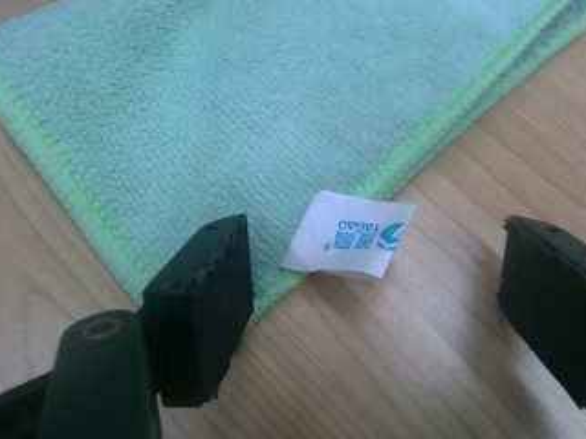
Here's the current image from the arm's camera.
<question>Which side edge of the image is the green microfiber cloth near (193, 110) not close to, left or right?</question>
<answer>right</answer>
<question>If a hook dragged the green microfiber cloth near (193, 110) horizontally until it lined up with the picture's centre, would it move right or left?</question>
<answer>right</answer>
